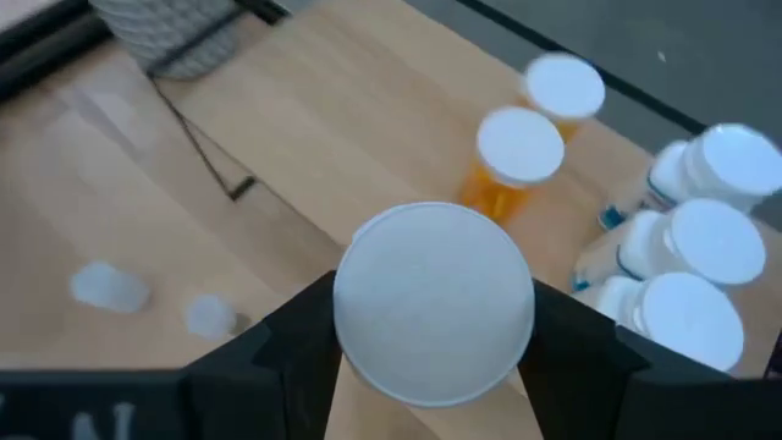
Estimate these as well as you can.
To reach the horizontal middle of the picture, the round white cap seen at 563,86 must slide left.
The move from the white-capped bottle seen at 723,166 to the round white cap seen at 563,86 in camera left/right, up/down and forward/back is 6.5 centimeters to the left, 4.9 centimeters up and 3.0 centimeters forward.
